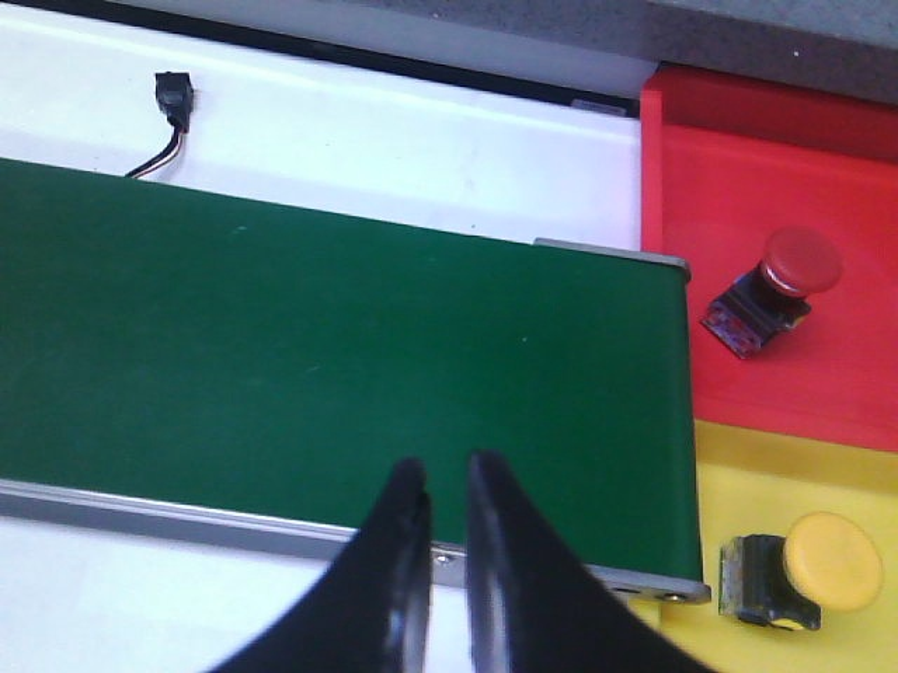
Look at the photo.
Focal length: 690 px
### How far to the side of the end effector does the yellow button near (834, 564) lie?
5.8 inches to the right

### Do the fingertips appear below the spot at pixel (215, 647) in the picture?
no

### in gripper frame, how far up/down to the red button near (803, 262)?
0.9 inches down

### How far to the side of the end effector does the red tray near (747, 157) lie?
7.9 inches to the right

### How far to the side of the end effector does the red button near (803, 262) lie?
6.7 inches to the right

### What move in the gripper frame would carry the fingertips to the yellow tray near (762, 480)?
6.3 inches to the right, then 5.3 inches down, then 8.4 inches forward

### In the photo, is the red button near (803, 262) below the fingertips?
no

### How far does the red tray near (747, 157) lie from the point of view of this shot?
18.8 inches

